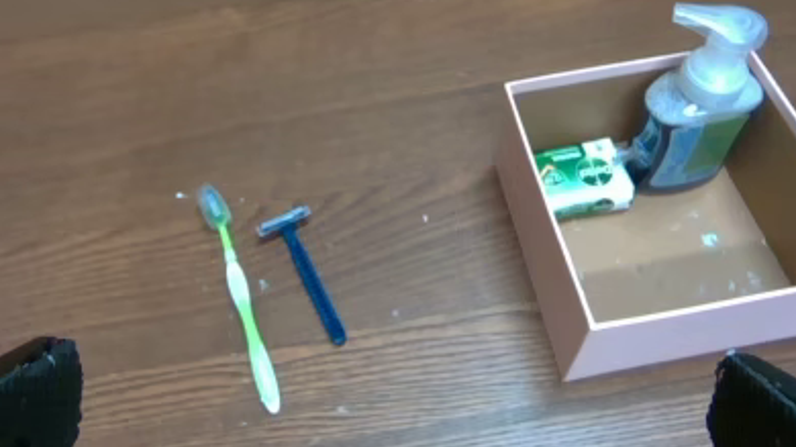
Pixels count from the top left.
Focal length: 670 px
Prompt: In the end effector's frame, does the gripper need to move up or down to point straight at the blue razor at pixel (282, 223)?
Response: down

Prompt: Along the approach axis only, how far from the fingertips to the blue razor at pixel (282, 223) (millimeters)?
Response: 370

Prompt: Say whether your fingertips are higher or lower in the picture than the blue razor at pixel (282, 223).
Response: lower

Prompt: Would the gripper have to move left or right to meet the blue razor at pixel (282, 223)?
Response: left

